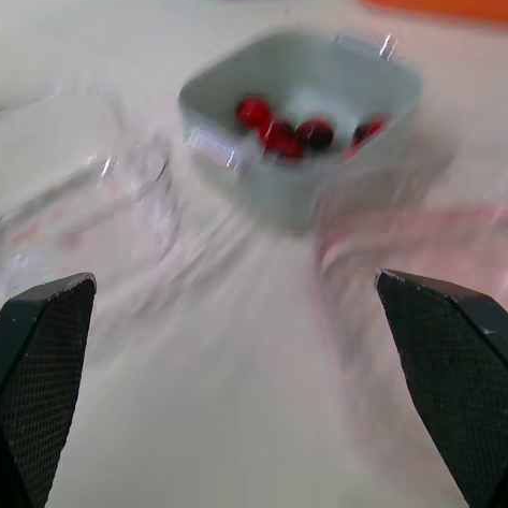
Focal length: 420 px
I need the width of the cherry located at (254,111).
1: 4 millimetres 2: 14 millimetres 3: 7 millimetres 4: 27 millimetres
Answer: 4
